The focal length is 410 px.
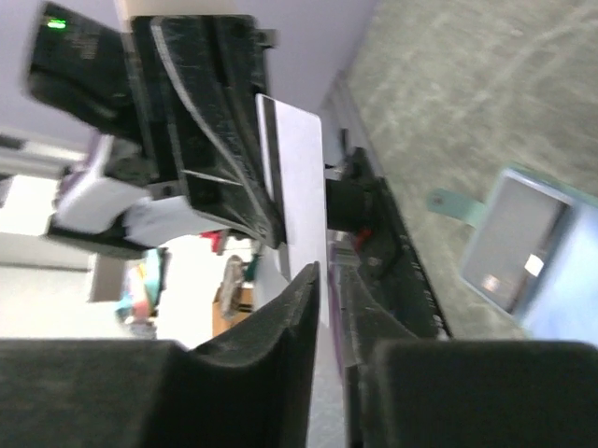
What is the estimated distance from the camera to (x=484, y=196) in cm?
33.1

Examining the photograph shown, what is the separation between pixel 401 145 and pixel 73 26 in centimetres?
33.7

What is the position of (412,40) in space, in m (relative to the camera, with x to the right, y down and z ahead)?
(0.140, -0.226, 0.483)

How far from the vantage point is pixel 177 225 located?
53.9cm

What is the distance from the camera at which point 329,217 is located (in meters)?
0.481

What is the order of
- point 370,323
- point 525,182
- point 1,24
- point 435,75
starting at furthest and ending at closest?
point 1,24
point 435,75
point 525,182
point 370,323

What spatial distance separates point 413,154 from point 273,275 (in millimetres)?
524

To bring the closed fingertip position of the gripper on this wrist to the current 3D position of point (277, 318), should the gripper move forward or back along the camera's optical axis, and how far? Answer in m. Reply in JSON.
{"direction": "back", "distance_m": 0.056}

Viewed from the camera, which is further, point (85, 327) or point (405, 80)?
point (85, 327)

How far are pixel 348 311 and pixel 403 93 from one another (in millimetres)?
444

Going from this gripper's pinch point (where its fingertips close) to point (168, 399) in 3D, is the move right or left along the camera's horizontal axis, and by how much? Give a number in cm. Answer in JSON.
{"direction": "left", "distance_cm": 2.3}

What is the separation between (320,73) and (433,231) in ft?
1.372

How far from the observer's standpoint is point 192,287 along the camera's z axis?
2.933 m

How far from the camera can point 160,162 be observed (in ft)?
0.786

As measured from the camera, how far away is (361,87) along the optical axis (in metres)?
0.606

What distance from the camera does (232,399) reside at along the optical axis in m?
0.049

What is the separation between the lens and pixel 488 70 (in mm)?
347

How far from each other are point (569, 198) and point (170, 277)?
2924mm

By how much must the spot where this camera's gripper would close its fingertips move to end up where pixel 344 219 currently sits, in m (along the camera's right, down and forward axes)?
(0.044, -0.023, 0.338)

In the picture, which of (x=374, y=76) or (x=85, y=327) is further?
(x=85, y=327)

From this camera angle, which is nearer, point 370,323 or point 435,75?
point 370,323

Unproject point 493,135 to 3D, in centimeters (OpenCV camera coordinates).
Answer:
(16.7, -7.6, 33.0)

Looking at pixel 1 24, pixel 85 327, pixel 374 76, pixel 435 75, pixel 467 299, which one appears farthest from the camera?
pixel 85 327

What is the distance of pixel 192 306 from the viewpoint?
287.3 centimetres

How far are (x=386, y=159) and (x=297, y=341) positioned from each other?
17.32 inches

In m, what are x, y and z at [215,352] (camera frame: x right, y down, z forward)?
(-0.014, 0.021, 0.069)

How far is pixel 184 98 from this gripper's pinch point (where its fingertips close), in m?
0.115
